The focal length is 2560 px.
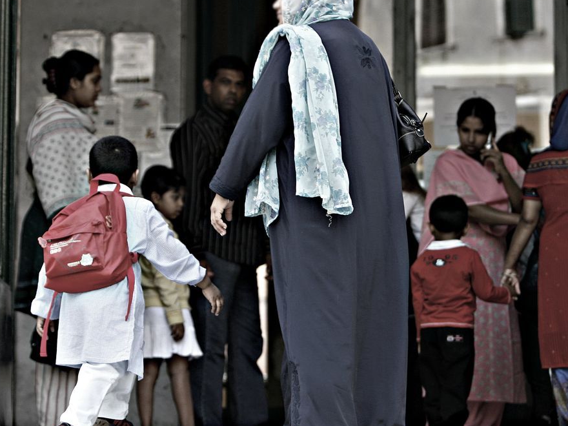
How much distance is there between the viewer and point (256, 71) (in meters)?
9.94

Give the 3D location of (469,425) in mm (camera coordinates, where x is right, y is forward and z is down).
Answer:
(1027, 14171, 1174)

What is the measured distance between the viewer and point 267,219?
31.8 ft

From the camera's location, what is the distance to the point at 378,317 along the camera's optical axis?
9.70 meters

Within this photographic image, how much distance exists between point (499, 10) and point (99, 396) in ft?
25.9

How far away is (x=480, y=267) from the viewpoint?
42.6 ft

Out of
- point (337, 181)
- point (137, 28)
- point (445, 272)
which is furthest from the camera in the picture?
point (137, 28)

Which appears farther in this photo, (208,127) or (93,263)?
(208,127)

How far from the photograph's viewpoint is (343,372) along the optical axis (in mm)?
9307

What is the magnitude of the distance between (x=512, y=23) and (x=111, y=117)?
113 inches

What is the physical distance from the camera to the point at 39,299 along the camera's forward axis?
10731 mm

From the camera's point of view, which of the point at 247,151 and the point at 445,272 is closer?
the point at 247,151

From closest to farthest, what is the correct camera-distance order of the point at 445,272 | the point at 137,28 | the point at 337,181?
1. the point at 337,181
2. the point at 445,272
3. the point at 137,28

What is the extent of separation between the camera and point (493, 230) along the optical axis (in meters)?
14.6

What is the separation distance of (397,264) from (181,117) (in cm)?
708

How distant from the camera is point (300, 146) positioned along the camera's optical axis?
30.7 feet

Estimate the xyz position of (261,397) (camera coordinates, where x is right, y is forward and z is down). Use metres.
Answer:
(-0.12, 13.32, 0.96)

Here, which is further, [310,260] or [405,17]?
[405,17]

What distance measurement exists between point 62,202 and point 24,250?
424 mm

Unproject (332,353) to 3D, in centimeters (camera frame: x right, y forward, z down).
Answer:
(18, 931, 51)

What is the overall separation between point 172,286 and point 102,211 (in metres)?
2.68

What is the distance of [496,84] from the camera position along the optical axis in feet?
57.2

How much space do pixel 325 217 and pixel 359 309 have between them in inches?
15.4
